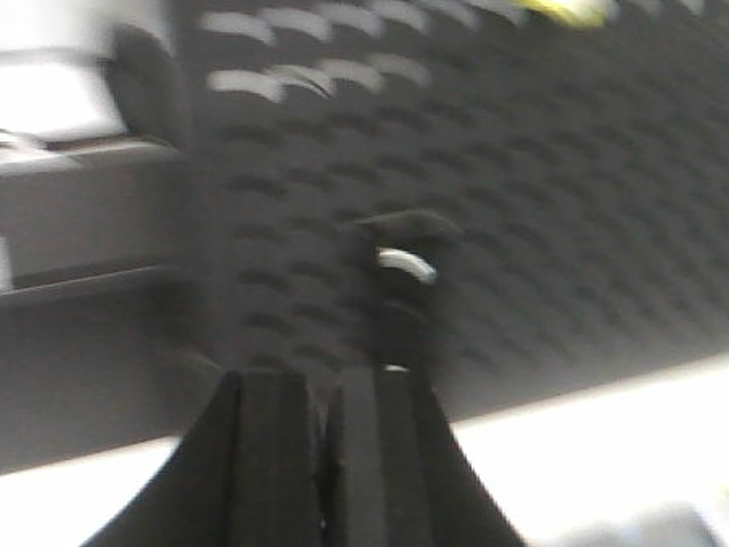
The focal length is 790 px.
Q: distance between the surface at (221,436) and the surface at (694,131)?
0.246 m
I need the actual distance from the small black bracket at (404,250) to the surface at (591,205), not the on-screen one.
0.071 m
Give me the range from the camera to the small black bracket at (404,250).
0.265 m
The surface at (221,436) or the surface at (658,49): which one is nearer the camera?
the surface at (221,436)
